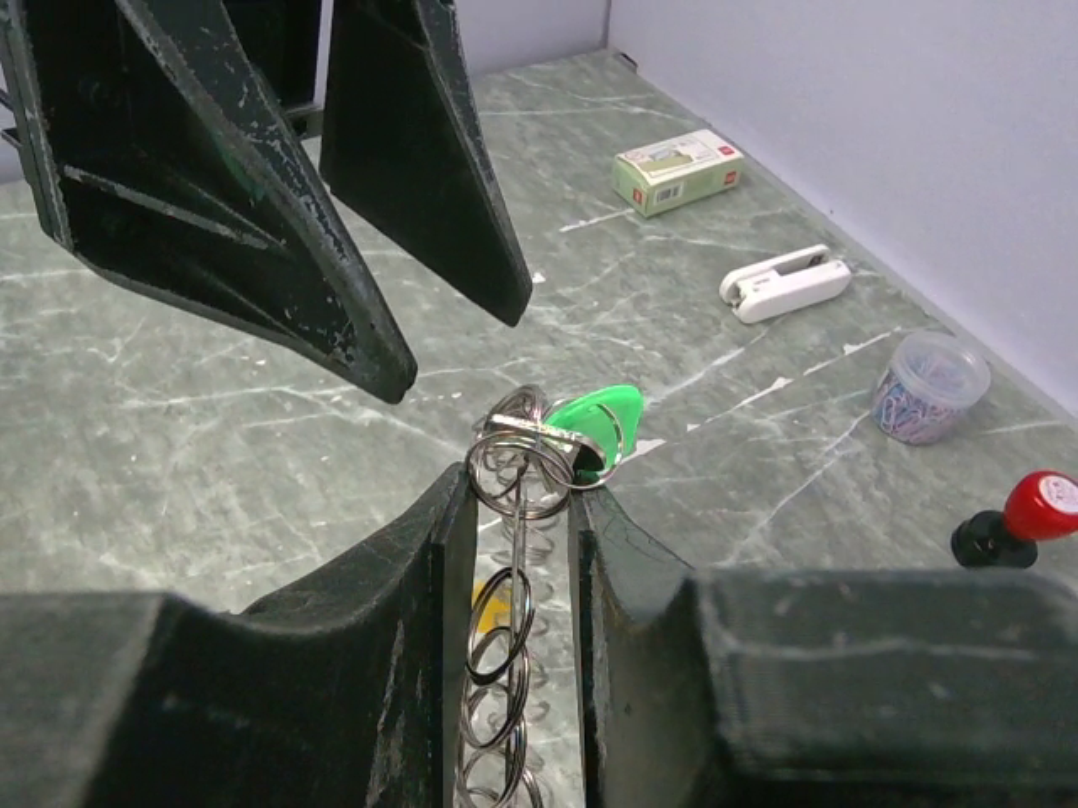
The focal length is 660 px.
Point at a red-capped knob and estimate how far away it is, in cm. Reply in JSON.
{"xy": [1041, 504], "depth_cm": 35.0}
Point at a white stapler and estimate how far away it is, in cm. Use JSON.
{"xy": [765, 290], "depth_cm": 50.8}
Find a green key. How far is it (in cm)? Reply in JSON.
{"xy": [581, 416], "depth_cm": 12.9}
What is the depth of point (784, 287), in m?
0.51
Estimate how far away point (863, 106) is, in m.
0.56
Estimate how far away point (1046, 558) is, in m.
0.41
